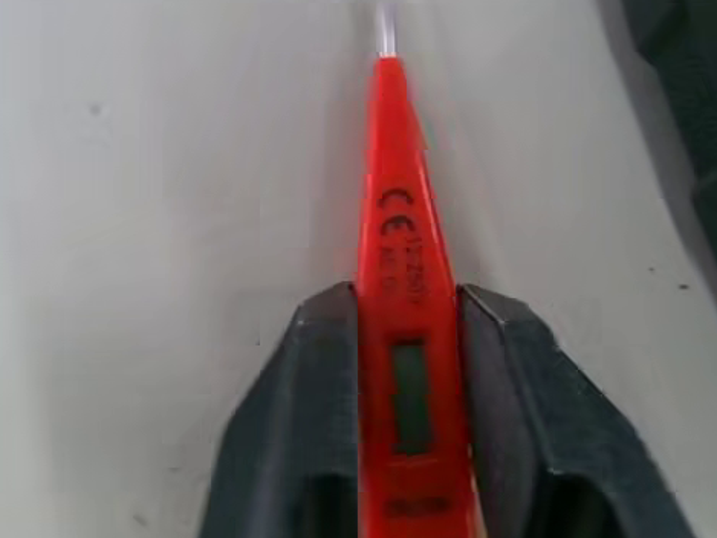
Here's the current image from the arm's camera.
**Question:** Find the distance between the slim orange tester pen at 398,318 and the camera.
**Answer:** ~9.1 cm

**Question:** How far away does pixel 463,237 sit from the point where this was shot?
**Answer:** ~10.8 cm

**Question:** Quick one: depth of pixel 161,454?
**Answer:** ~9.8 cm

